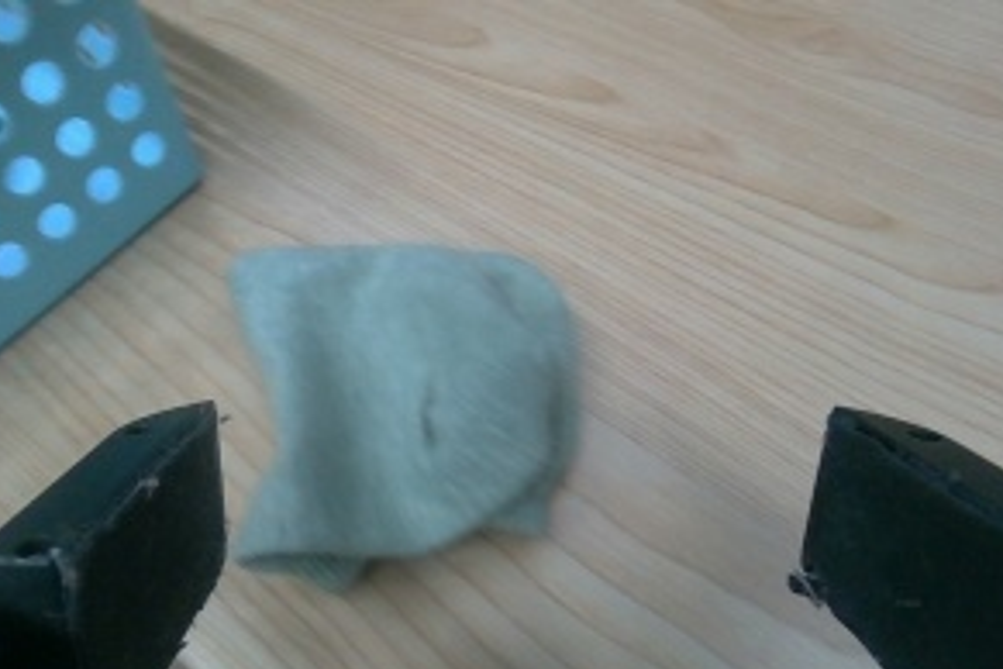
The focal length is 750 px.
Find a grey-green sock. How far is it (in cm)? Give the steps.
Pixel: (411, 343)
Opposite edges: (279, 418), (578, 414)
Apparent size = √((578 - 279)² + (418 - 414)²) = 299 px
Physical size ≈ 7.0 cm
Depth = focal length × physical size / apparent size = 750 × 7.0 / 299 = 17.6 cm
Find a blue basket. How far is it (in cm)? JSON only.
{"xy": [29, 91], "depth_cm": 15.9}
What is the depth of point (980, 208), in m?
0.20
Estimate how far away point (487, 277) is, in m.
0.19
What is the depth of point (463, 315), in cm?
18.1
